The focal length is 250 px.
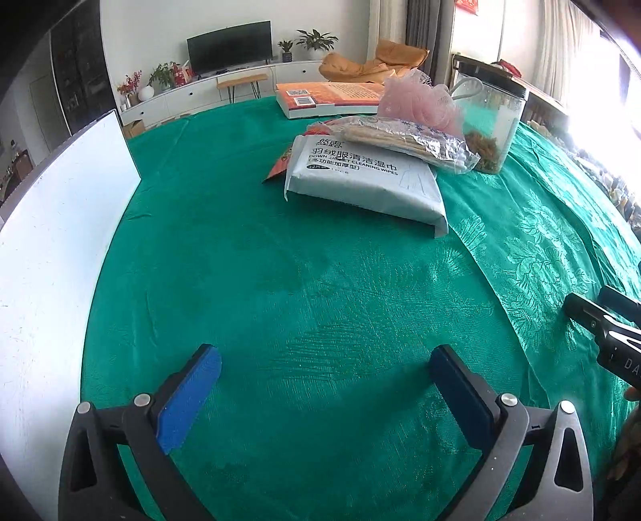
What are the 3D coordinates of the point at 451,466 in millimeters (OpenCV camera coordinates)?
(57, 86, 73)

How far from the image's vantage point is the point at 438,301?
0.12 meters

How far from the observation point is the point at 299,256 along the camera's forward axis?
141 millimetres

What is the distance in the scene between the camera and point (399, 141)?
149mm

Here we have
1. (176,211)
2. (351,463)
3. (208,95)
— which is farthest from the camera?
(208,95)

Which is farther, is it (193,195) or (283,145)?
(283,145)

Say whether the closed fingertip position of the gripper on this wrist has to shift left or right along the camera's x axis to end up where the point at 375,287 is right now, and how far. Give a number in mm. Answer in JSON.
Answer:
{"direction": "right", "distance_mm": 27}

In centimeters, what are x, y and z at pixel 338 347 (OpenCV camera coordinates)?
(0.6, 3.4, 11.0)

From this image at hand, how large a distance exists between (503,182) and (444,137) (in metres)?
0.12

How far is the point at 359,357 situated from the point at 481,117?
255 mm

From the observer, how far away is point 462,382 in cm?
7.4

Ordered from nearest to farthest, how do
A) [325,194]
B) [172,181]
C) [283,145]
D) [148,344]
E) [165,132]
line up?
[148,344] < [325,194] < [172,181] < [283,145] < [165,132]

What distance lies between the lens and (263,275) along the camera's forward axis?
133mm

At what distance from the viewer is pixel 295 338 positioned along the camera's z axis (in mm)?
112

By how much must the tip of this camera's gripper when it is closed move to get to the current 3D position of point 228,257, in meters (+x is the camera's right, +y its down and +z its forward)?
(-0.058, -0.044, 0.010)

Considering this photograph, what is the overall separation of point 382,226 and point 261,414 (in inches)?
5.13

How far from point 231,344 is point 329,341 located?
0.05 meters

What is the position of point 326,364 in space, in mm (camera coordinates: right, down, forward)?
(1, 41, 105)

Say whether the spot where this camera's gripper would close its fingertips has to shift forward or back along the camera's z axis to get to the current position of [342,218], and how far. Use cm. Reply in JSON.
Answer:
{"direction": "forward", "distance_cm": 3.0}

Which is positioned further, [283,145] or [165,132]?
[165,132]

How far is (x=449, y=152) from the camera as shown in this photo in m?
0.16

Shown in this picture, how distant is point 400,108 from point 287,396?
0.734 feet

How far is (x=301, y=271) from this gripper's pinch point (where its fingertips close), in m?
0.04

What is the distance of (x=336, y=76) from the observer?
1402mm

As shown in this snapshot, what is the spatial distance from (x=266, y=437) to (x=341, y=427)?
3.2 cm

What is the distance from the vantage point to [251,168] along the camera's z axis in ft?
0.66

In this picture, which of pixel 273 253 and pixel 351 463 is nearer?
pixel 351 463
